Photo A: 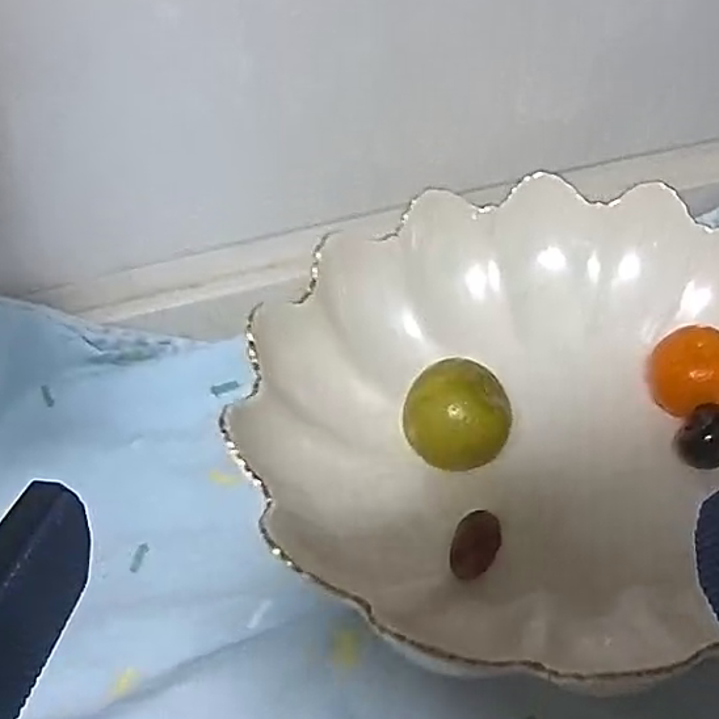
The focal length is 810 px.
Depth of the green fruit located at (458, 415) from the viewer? 33.1 cm
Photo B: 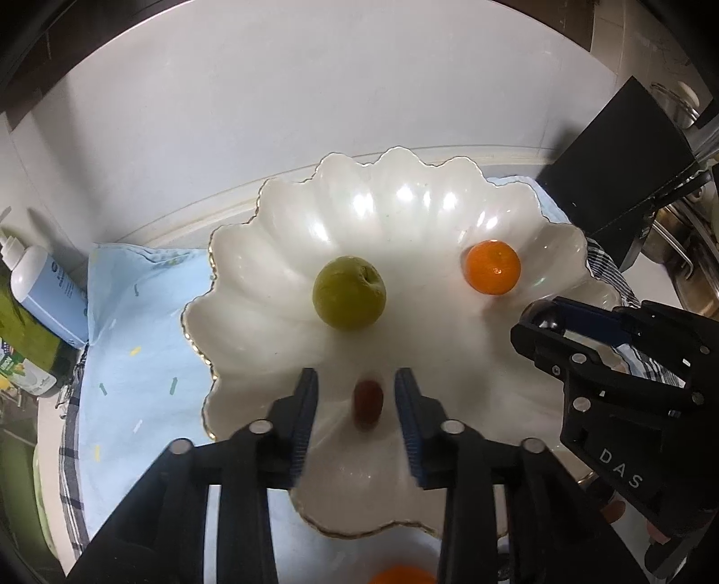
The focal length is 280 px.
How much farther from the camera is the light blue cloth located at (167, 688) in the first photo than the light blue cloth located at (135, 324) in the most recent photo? 7.5 cm
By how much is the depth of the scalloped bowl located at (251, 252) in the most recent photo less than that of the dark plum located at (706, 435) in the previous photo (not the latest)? 14.2 cm
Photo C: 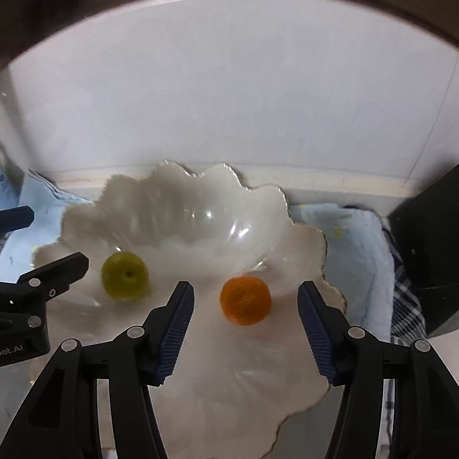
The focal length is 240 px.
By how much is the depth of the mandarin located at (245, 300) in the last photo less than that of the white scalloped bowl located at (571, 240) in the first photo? 23.6 cm
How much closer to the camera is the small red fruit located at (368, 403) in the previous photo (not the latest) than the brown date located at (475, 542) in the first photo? 15.6 cm
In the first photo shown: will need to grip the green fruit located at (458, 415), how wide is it 4.9 cm
